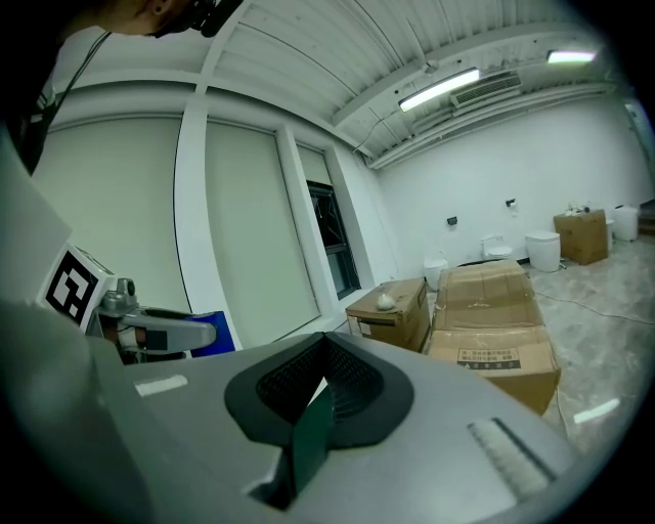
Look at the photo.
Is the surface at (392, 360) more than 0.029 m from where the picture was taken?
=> Yes
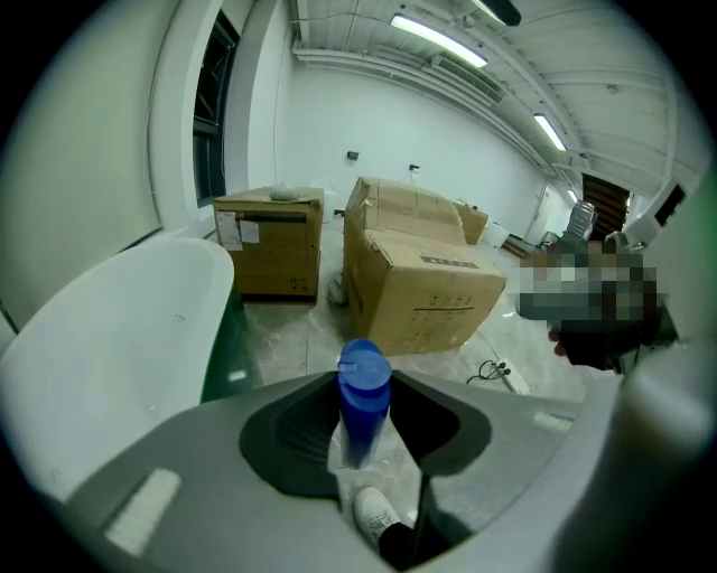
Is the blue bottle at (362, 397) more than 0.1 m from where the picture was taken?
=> No
